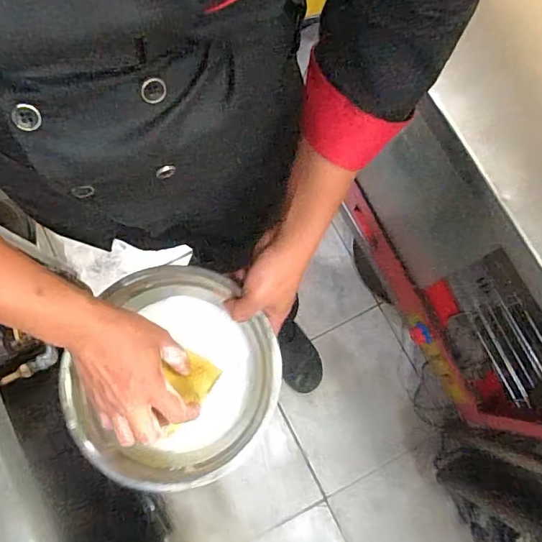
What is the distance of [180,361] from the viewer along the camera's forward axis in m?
0.49

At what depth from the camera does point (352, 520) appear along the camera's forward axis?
1300 mm

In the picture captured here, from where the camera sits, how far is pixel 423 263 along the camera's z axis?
1.03 m

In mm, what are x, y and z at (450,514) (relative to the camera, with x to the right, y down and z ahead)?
(525, 712, 1348)

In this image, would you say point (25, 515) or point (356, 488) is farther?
point (356, 488)

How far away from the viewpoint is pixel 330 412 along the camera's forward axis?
4.672 ft

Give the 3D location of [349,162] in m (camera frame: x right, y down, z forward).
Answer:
(0.072, -0.099, 0.423)

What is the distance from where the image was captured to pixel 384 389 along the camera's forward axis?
1.37m

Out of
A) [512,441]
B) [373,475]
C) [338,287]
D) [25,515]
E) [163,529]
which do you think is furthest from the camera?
[338,287]

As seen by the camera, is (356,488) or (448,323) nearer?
(448,323)

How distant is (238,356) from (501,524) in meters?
0.84

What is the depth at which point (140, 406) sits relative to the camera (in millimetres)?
441

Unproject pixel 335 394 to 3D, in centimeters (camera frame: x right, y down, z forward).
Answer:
(20.1, 38.7, 143.7)

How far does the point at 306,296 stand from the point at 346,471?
55.5 cm

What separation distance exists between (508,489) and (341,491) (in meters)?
0.46

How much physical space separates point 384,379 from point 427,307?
1.334ft

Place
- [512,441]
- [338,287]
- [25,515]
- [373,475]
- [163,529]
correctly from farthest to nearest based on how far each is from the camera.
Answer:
[338,287] > [373,475] > [163,529] > [512,441] > [25,515]

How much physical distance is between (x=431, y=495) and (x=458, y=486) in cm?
20.1

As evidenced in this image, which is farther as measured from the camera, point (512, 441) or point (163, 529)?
point (163, 529)

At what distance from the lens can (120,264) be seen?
4.409 ft

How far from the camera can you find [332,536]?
1.27m

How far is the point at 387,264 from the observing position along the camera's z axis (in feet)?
3.71

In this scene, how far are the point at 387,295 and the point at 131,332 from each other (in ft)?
2.74
